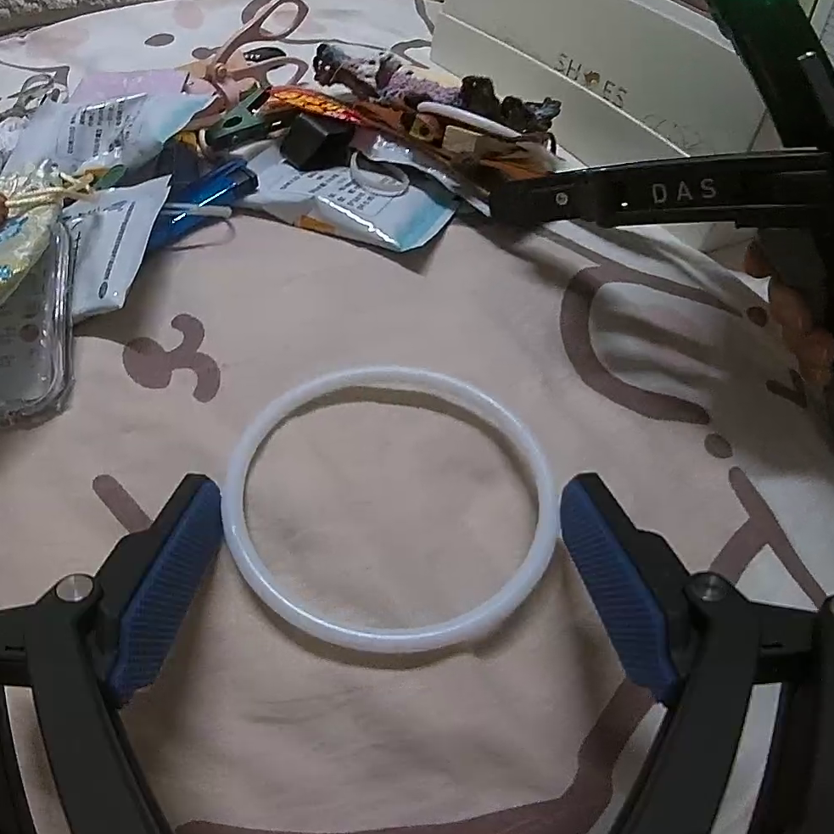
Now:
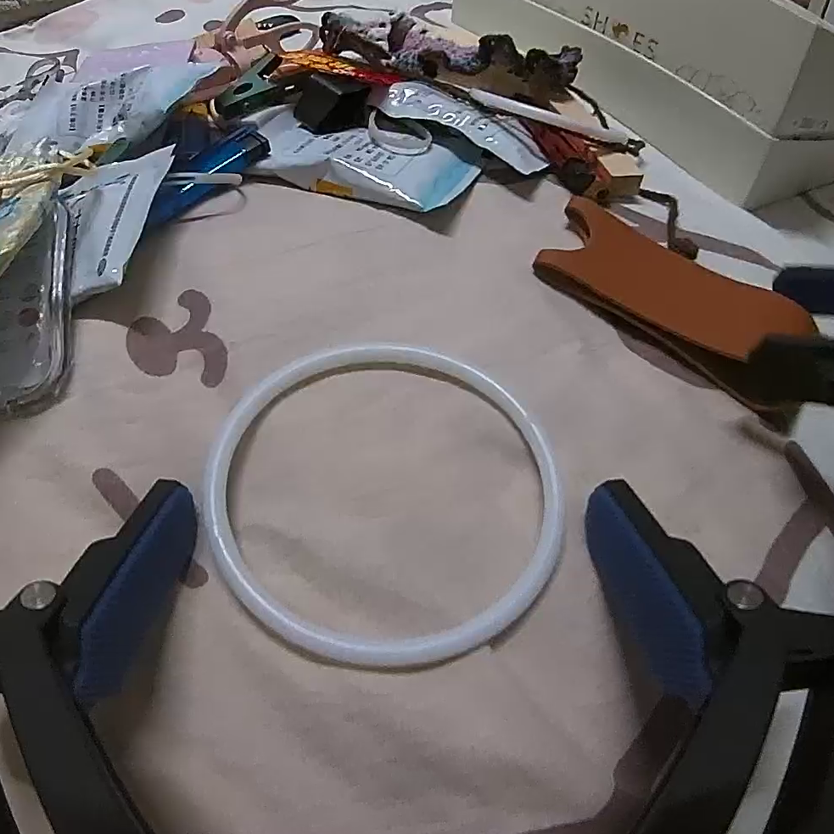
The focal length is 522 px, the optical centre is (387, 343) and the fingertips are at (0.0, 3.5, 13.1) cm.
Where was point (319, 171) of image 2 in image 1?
[304, 208]
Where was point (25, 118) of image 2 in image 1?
[23, 136]
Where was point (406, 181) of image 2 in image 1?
[385, 221]
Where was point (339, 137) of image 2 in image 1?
[323, 176]
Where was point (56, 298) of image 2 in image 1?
[58, 316]
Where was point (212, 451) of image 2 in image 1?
[230, 458]
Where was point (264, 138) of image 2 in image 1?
[252, 173]
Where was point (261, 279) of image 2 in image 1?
[251, 307]
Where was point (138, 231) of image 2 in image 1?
[139, 257]
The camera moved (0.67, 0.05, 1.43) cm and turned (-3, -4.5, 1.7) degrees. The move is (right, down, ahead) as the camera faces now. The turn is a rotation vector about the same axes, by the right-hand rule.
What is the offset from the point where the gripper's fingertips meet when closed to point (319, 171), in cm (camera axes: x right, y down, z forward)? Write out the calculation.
In image 1: (304, 208)
Lens distortion: small
Without the rotation = (304, 208) rotated by (3, 4.5, -1.7) degrees = (340, 182)
Parallax in x = 340 - 319 = 21 px
Pixels from centre = 340 - 387 = -47 px
Depth = (focal length * move right - pixels from centre * move ahead) / parallax = (522 * 0.67 - (-47) * 1.43) / 21 = (349.74 - (-67.21)) / 21 = 416.95 / 21 = 19.9 cm
Right of the camera ~ -2.7 cm
Down from the camera ~ -6.9 cm
From the fingertips = (right, down, depth) - fingertips = (-2.7, -6.9, 19.9) - (0.0, 3.5, 13.1) = (-2.7, -10.4, 6.8) cm
Would the fingertips close on that exact spot? no
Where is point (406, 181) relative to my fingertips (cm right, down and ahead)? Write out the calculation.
In image 1: (385, 221)
Lens distortion: small
Without the rotation = (385, 221) rotated by (3, 4.5, -1.7) degrees = (422, 191)
Parallax in x = 422 - 406 = 16 px
Pixels from centre = 422 - 387 = 35 px
Depth = (focal length * move right - pixels from centre * move ahead) / parallax = (522 * 0.67 - 35 * 1.43) / 16 = (349.74 - 50.05) / 16 = 299.69 / 16 = 18.7 cm
Right of the camera ~ 0.7 cm
Down from the camera ~ -6.1 cm
From the fingertips = (right, down, depth) - fingertips = (0.7, -6.1, 18.7) - (0.0, 3.5, 13.1) = (0.7, -9.6, 5.6) cm
Would the fingertips close on that exact spot? no
